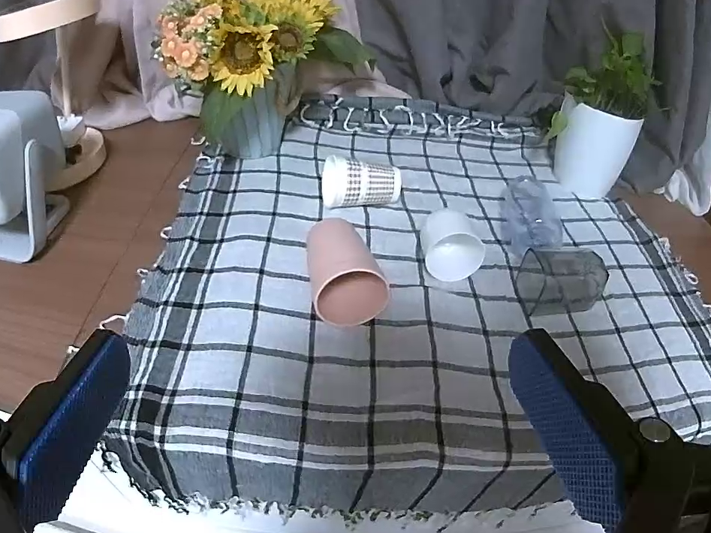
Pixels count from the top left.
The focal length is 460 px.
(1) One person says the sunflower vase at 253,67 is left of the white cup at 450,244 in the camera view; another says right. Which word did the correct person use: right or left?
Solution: left
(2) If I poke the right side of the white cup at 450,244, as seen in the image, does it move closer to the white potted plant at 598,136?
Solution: no
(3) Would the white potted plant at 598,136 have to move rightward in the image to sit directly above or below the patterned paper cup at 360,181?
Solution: no
